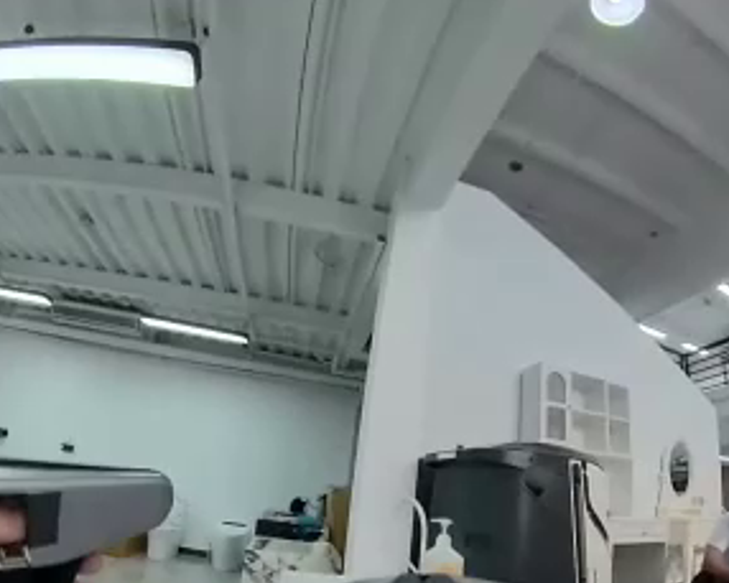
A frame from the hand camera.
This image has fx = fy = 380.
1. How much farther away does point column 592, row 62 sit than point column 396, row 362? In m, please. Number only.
2.61
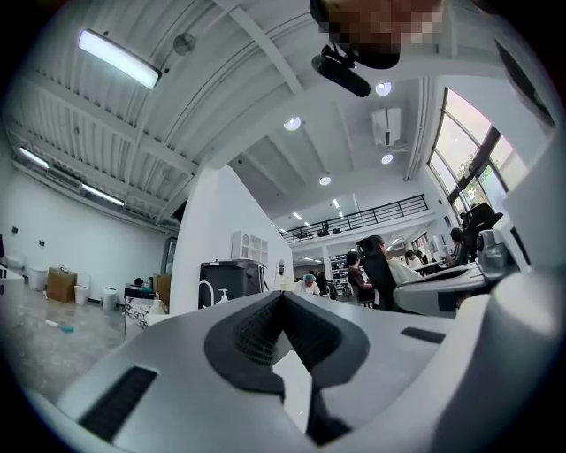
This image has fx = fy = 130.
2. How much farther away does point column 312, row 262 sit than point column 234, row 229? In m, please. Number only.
4.97
